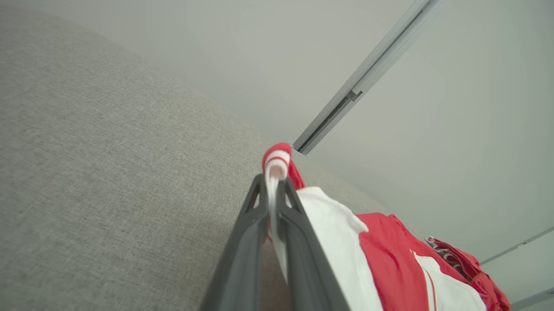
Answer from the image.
What's the depth to pixel (452, 141), in m? Just the number. -> 0.661
At what distance from the camera does pixel (152, 145) appear, in m? Just the number. -> 0.188
Depth reading at pixel (219, 174), in m? Just the number. -> 0.212
Where along the depth axis is pixel (91, 127), counting from the camera, in m? Just the number. -> 0.166
For this image, is pixel (349, 68) less than 0.4m away from the camera? Write 1 for yes and 0 for no. -> 0
what is distance of pixel (472, 36) to the camera
In m, please. Just the number. -> 0.511
At what distance from the camera does pixel (225, 27) appear, in m? Just the number. -> 0.547
